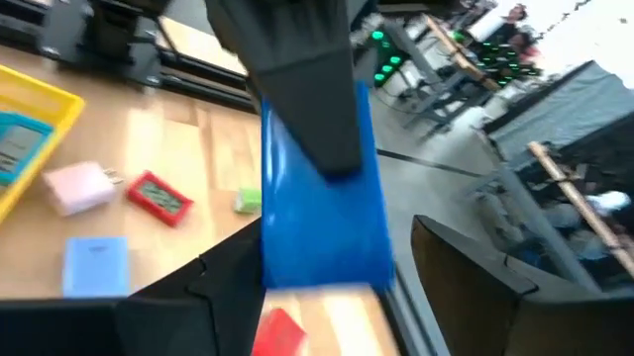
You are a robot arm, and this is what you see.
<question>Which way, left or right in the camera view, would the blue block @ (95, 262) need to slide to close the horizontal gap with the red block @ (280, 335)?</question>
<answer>Right</answer>
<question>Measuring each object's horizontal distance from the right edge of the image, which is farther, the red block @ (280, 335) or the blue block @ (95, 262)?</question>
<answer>The blue block</answer>
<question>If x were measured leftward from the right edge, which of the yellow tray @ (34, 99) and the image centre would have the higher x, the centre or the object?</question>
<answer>The object</answer>
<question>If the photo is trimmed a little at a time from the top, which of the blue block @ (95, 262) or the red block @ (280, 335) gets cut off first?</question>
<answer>The blue block</answer>
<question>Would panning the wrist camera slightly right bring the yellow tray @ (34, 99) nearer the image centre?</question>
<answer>No</answer>
